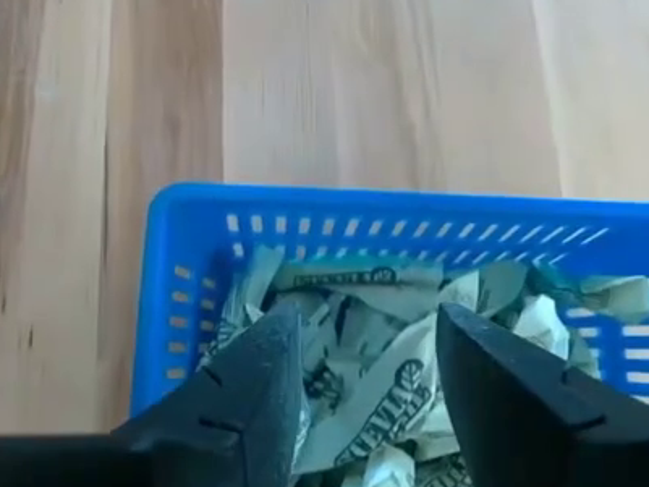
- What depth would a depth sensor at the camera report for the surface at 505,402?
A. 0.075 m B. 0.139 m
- A. 0.075 m
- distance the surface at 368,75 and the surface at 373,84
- 0.005 m.
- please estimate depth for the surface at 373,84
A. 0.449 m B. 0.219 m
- B. 0.219 m
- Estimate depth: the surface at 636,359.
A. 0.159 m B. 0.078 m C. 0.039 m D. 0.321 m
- A. 0.159 m
